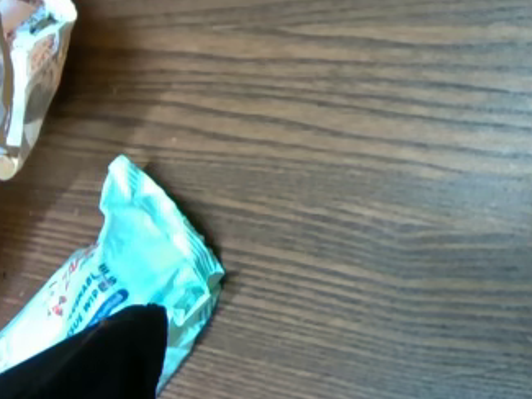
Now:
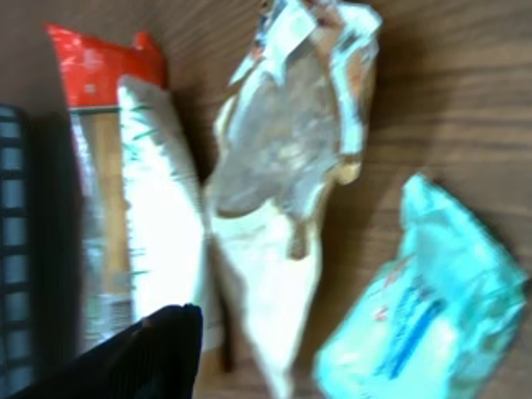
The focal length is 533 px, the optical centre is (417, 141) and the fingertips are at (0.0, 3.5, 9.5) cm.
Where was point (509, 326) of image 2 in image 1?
[199, 318]
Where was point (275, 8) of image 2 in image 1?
out of view
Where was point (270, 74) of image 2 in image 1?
out of view
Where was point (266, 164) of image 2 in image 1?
out of view
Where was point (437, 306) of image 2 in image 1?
[120, 297]
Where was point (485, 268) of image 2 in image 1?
[182, 259]
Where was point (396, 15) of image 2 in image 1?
out of view
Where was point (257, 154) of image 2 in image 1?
out of view
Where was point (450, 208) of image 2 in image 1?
[157, 195]
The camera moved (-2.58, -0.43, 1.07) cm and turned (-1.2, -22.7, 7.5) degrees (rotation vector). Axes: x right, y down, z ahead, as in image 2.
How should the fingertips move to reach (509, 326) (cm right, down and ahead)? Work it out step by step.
Match in image 1: (199, 318)
Lens distortion: small
With the camera's turn undone = (199, 318) rotated by (1.2, 22.7, -7.5) degrees = (443, 306)
Parallax in x = 443 - 509 = -66 px
Pixels from centre = 443 - 417 = 26 px
Depth = (focal length · move right - pixels from centre · move ahead) / parallax = (533 · (-2.58) - 26 · 1.07) / (-66) = (-1375.14 - 27.82) / (-66) = -1402.96 / (-66) = 21.3 cm
Right of the camera = (x - centre x) · depth / focal length = (509 - 417) · 21.3 / 533 = 3.7 cm
Down from the camera = (y - centre y) · depth / focal length = (326 - 141) · 21.3 / 533 = 7.4 cm
From the fingertips = (right, down, depth) - fingertips = (3.7, 7.4, 21.3) - (0.0, 3.5, 9.5) = (3.7, 3.9, 11.8) cm
Is that point where the fingertips would close? no
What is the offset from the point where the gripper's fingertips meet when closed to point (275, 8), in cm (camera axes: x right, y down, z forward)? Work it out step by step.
Match in image 1: out of view, so can't triangulate
Estimated depth ≈ 28.3 cm
Right of the camera = (x - centre x) · depth / focal length = (275 - 417) · 28.3 / 533 = -7.5 cm
Down from the camera = (y - centre y) · depth / focal length = (8 - 141) · 28.3 / 533 = -7.1 cm
From the fingertips = (right, down, depth) - fingertips = (-7.5, -7.1, 28.3) - (0.0, 3.5, 9.5) = (-7.5, -10.6, 18.8) cm
Is that point where the fingertips would close? no
